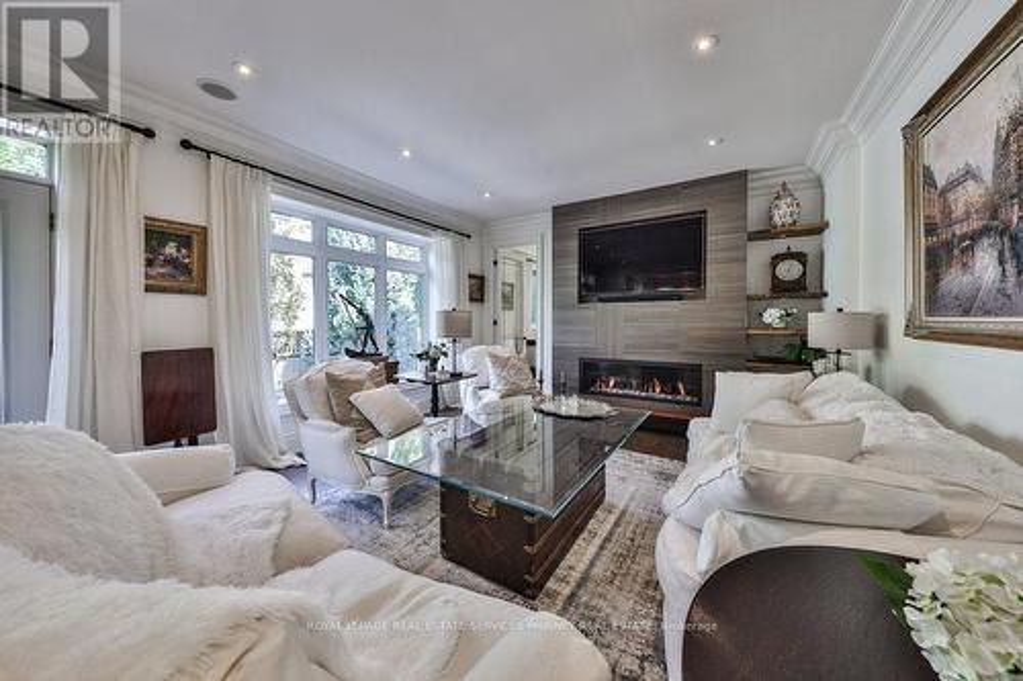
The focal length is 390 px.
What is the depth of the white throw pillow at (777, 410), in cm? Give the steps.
Endpoints: (744, 417), (811, 418)
Real size: about 36.0 cm
Size in the image = sqrt((811 - 744)^2 + (418 - 417)^2) = 67 px
Depth = focal length * real size / size in the image = 390 * 36.0 / 67 = 209.6 cm
